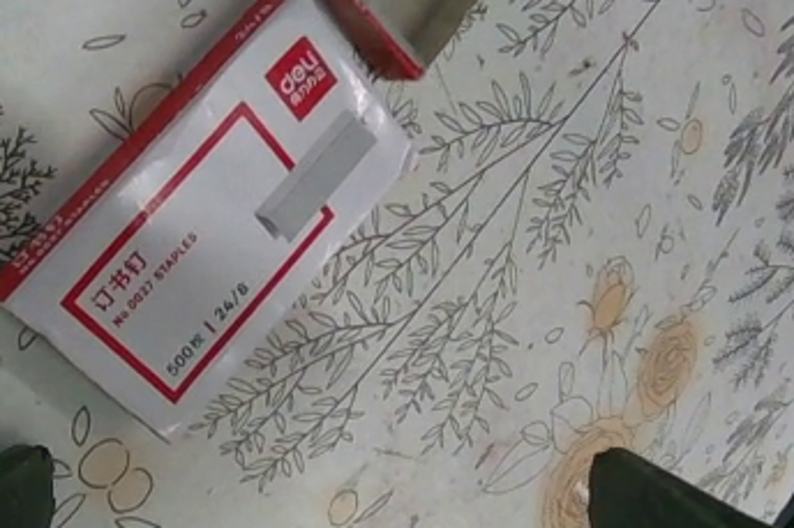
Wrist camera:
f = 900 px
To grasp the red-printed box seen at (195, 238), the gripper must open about 3.8cm.
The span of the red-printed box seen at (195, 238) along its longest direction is 6.7cm.
